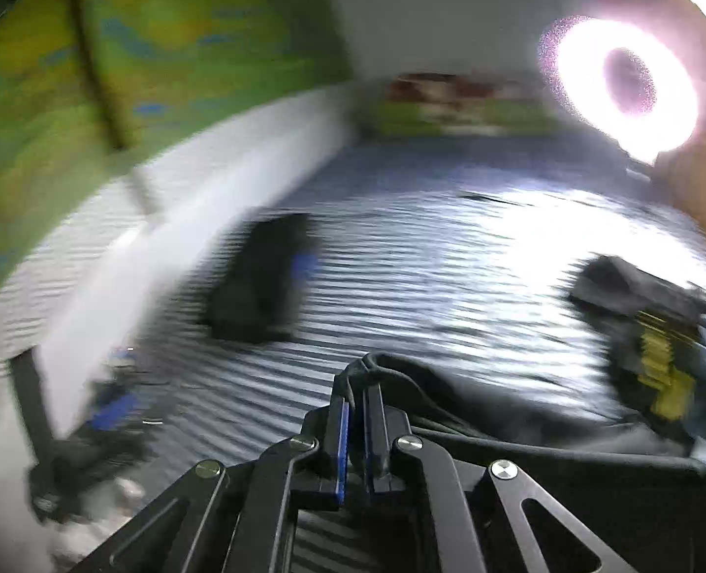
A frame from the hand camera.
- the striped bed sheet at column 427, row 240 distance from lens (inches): 23
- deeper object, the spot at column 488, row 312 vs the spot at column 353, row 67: spot at column 353, row 67
